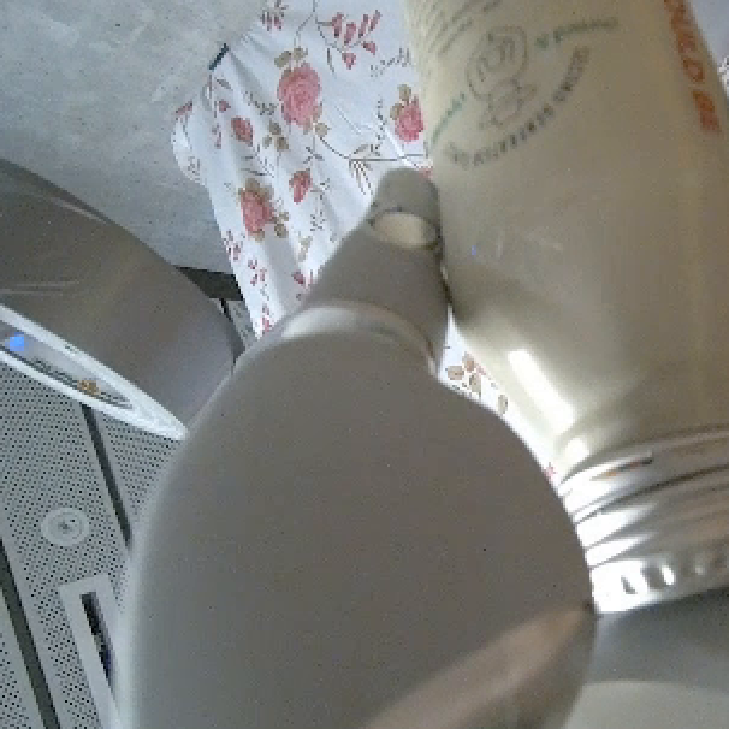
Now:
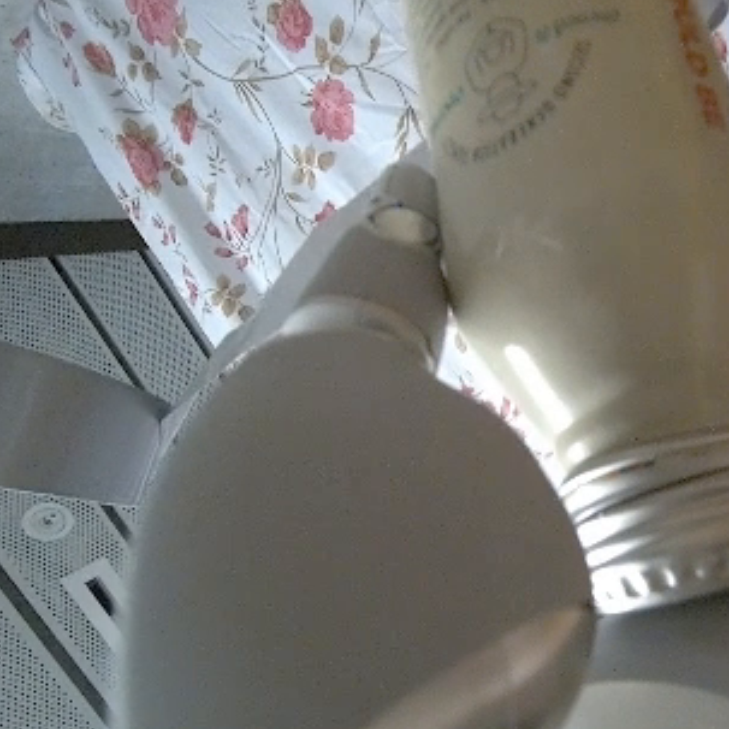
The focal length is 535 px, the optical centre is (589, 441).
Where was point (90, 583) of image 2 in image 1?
[85, 597]
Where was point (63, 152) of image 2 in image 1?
[184, 207]
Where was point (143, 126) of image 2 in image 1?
[262, 185]
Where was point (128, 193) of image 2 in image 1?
[234, 237]
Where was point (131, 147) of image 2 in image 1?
[248, 201]
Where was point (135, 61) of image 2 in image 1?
[272, 134]
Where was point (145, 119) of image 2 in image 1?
[266, 180]
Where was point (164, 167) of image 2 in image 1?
[271, 220]
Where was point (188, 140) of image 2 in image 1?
[299, 200]
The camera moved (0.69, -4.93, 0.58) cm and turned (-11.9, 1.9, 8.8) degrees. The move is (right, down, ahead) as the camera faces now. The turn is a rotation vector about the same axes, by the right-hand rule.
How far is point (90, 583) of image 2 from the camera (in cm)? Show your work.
Match in image 1: (85, 597)
Lens distortion: small, but non-square pixels can throw off triangulation
Depth ≈ 108.9 cm
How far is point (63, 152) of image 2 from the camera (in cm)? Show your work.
Match in image 1: (184, 207)
Lens distortion: small, but non-square pixels can throw off triangulation
Depth ≈ 112.1 cm
